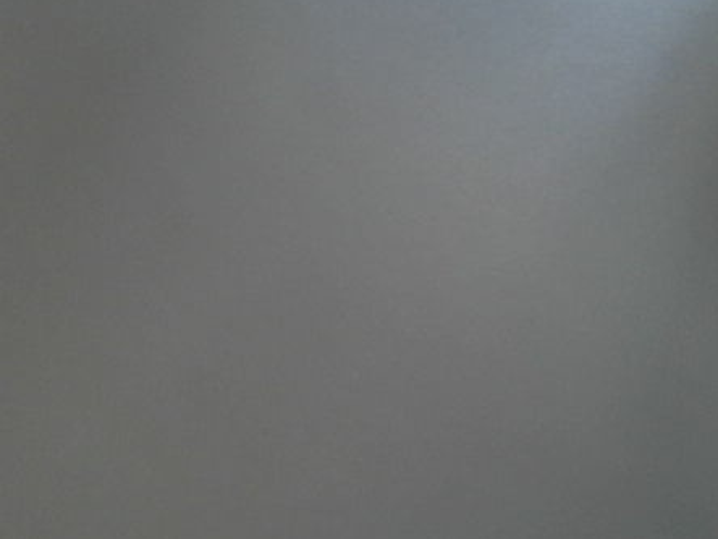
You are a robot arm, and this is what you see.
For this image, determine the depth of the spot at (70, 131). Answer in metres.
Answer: 0.310
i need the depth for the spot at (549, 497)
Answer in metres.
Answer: 0.304
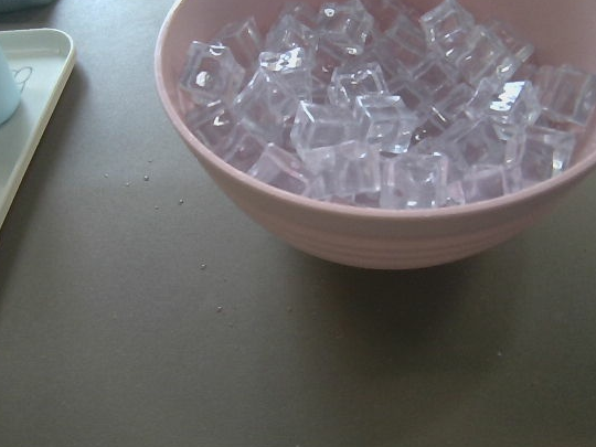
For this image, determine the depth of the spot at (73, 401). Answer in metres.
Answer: 0.236
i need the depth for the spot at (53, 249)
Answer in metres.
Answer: 0.286
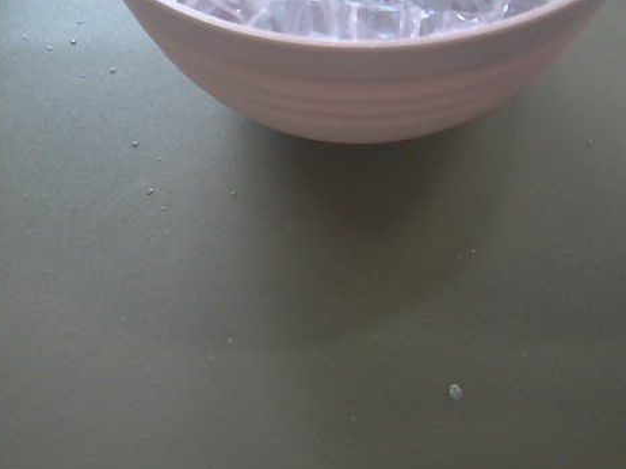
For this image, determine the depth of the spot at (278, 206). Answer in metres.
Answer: 0.260
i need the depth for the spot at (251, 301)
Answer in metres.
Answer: 0.243
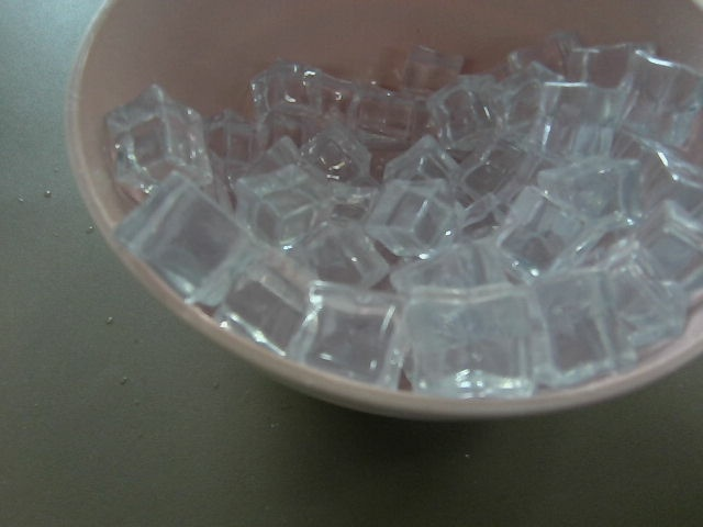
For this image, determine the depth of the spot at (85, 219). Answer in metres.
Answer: 0.231
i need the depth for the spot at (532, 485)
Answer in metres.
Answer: 0.184
